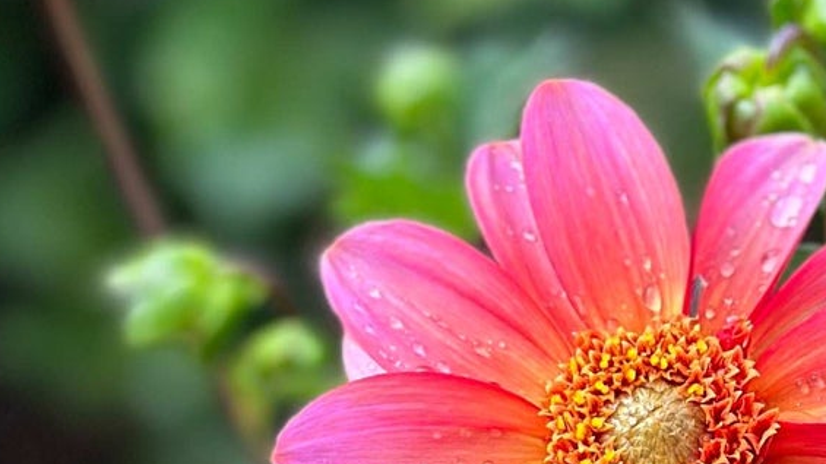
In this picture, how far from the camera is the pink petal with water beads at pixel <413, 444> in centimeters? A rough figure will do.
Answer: 46 centimeters
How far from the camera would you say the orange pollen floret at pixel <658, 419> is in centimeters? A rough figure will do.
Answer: 45 centimeters
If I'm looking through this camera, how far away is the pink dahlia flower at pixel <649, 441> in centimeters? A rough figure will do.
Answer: 45 centimeters
